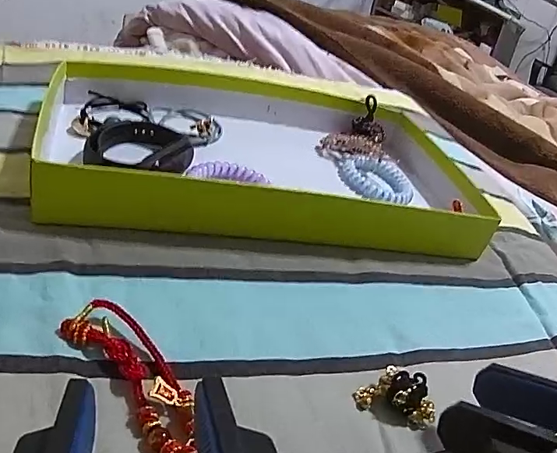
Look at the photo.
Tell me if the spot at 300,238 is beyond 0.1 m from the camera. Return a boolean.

true

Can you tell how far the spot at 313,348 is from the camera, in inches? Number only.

7.9

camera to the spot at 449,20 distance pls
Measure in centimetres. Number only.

229.5

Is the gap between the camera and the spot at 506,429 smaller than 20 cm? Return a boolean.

true

